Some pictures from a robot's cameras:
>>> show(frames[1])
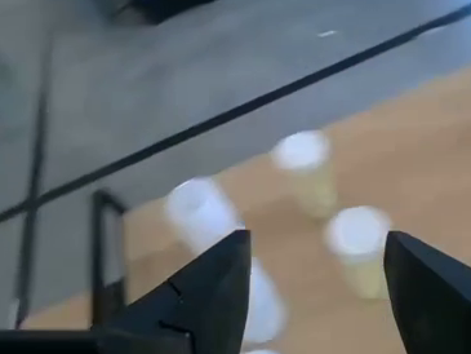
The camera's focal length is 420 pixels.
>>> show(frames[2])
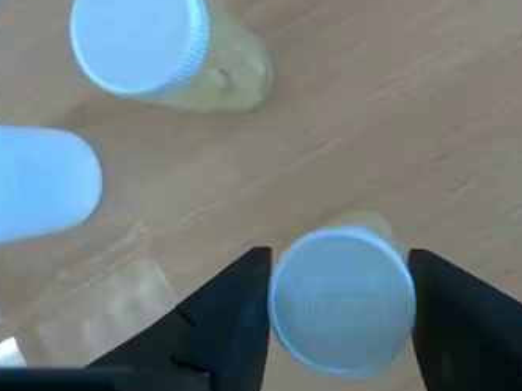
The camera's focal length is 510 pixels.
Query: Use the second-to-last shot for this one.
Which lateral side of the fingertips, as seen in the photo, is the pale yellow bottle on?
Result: Right.
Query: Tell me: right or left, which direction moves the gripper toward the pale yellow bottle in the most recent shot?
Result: Left.
